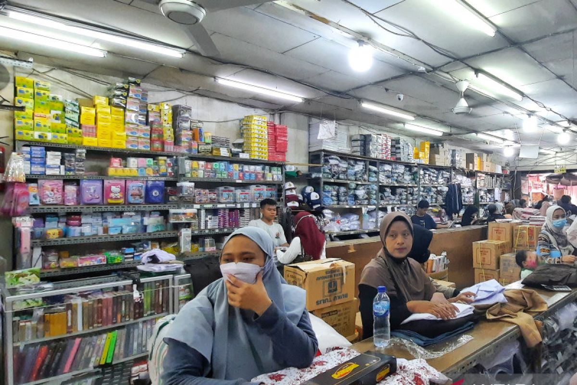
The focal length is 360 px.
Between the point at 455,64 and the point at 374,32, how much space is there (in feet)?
5.27

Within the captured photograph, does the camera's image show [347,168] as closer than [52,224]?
No

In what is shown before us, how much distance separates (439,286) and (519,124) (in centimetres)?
808

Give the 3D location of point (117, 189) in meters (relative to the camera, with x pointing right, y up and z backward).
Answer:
(-2.21, 0.03, -4.59)

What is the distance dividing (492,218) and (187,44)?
6.69 m

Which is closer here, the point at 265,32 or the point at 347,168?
the point at 265,32

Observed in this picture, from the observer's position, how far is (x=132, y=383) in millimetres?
3012

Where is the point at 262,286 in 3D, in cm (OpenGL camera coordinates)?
(-10, -37, -140)

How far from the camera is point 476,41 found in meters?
4.17

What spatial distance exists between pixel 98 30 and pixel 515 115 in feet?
26.9

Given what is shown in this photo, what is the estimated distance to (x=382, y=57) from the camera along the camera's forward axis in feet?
15.1

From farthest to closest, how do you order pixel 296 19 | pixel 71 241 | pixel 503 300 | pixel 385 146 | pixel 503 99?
pixel 385 146
pixel 503 99
pixel 71 241
pixel 296 19
pixel 503 300

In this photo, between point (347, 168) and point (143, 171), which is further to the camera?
point (347, 168)

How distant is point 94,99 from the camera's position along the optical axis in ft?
14.7

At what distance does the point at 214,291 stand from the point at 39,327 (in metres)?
2.08

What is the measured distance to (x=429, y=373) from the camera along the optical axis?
1.48 m

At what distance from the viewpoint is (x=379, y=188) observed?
8781 millimetres

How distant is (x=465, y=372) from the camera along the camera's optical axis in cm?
177

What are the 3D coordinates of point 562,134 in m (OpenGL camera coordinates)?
(7.05, 1.49, -9.16)

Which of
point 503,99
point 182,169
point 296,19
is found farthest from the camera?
point 503,99

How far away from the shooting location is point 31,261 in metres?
4.00

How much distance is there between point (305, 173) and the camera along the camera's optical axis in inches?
291

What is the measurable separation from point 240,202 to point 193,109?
172 cm
